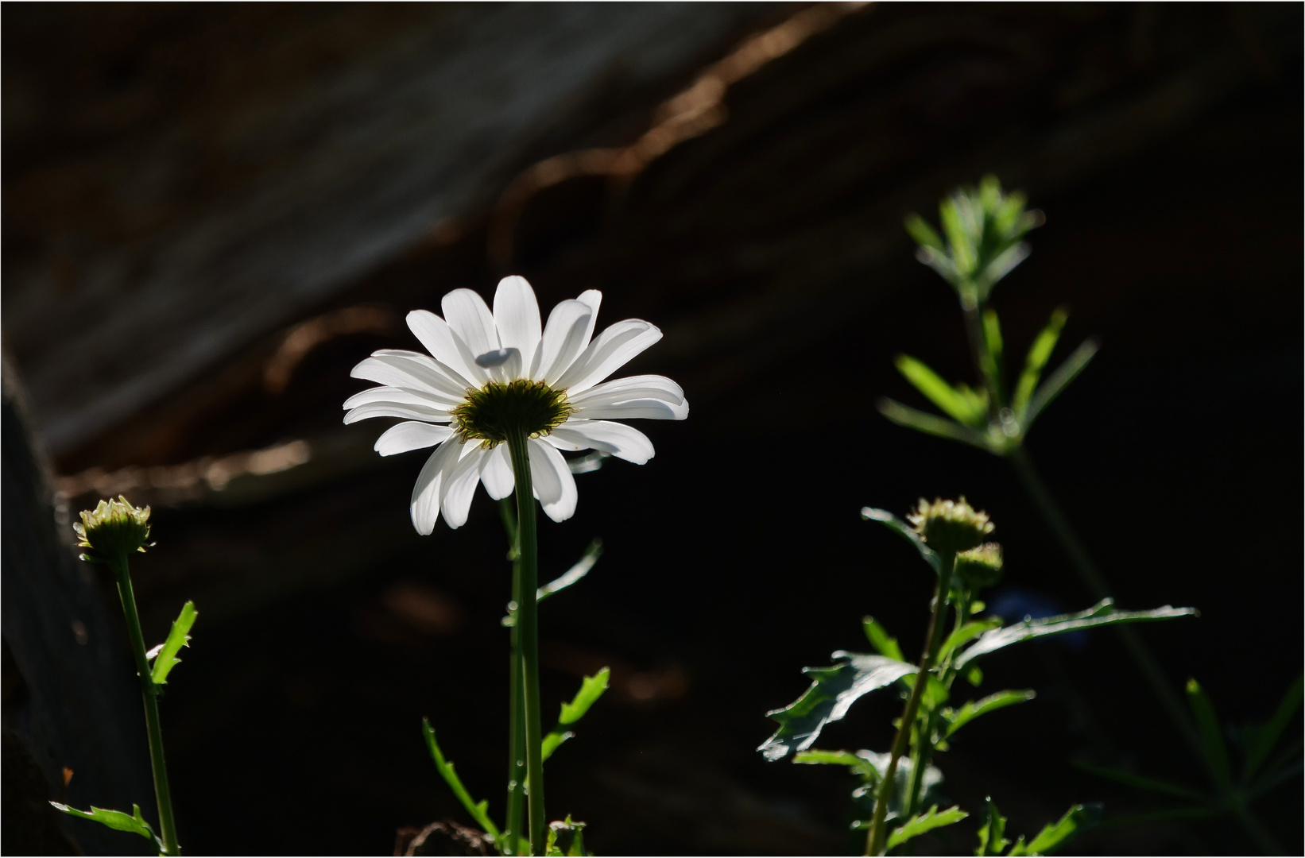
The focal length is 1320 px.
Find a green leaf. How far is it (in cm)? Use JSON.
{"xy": [1062, 625], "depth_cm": 18.7}
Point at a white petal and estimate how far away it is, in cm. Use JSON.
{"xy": [410, 373], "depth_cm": 19.6}
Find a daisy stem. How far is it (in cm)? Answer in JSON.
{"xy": [530, 638], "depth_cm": 18.9}
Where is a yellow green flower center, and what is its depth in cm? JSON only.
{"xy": [510, 411], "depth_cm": 19.6}
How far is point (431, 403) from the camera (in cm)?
20.1
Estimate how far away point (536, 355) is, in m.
0.196
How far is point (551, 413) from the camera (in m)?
0.199
